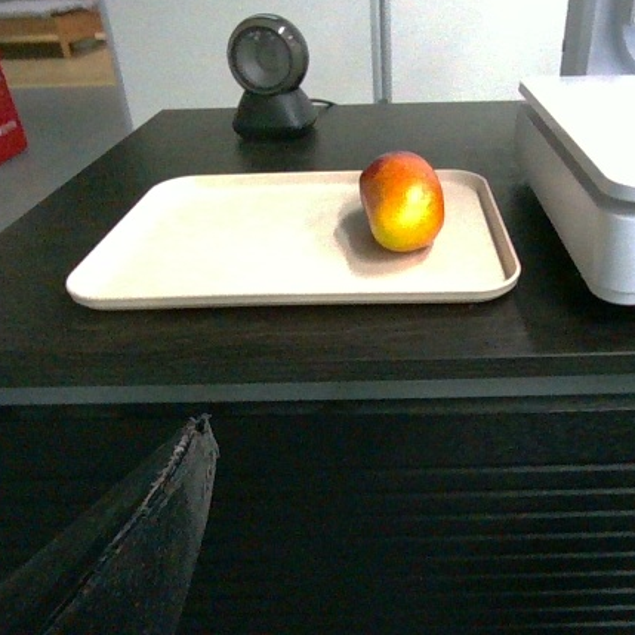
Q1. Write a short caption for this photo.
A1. Fruit on a tabletop tray

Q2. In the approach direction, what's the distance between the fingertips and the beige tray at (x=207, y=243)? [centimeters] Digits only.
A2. 34.7

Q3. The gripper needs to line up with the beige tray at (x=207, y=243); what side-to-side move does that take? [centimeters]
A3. left 15.7

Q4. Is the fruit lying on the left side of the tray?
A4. No, the fruit is on the right side of the tray.

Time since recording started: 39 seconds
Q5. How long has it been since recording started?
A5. It has been 39 seconds since recording started.

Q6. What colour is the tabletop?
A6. The tabletop is very dark, close to black.

